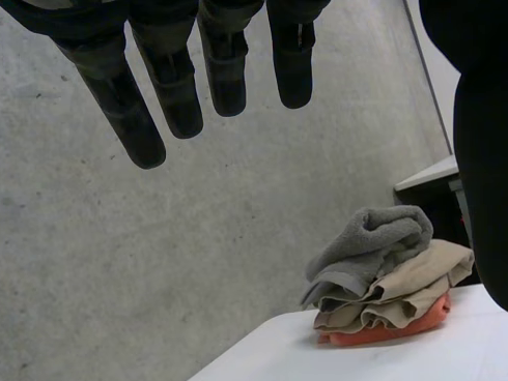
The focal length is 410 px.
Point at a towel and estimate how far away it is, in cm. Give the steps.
Pixel: (378, 238)
Edges: (303, 295), (420, 208)
Apparent size = sqrt((420 - 303)**2 + (295 - 208)**2) = 146 px
Real size ~ 23.6 cm
Depth = focal length * real size / apparent size = 410 * 23.6 / 146 = 66.3 cm
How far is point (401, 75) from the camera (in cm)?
219.1
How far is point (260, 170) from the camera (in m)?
1.09
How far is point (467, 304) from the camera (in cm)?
64.5
